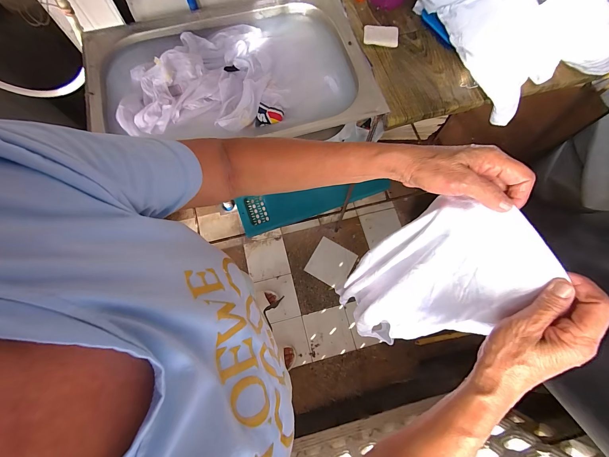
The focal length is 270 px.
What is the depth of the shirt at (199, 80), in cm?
59.2
